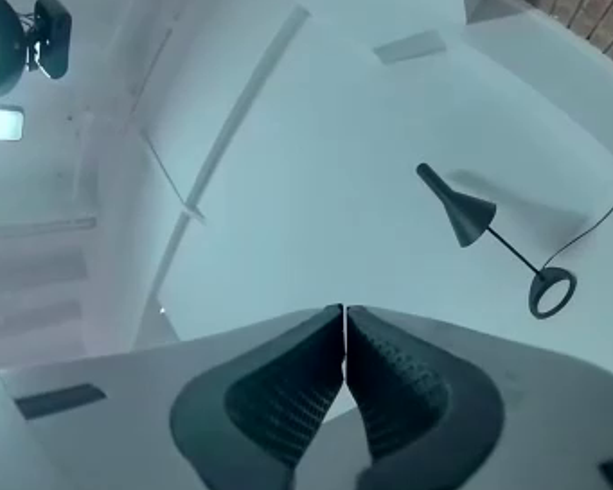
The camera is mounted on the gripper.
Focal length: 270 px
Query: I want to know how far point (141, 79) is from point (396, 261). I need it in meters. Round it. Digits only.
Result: 2.0
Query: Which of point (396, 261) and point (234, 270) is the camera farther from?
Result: point (234, 270)
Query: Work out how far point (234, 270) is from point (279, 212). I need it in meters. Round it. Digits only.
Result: 0.4
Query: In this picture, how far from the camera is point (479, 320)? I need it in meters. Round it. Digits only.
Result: 0.8
